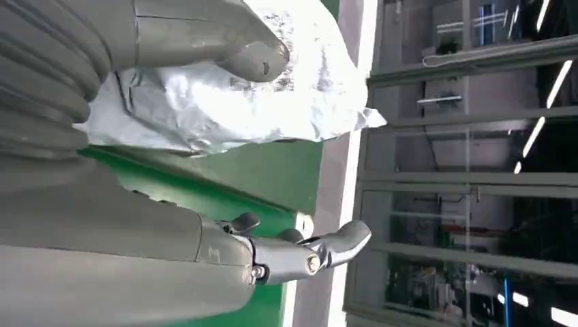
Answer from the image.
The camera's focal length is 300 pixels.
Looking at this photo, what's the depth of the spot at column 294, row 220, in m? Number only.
0.719
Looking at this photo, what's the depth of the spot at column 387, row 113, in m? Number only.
2.793
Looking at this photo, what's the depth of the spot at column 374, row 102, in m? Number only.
2.863
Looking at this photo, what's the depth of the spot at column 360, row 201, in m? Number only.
2.645
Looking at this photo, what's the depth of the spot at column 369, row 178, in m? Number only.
2.647
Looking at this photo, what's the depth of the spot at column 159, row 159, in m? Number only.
0.363
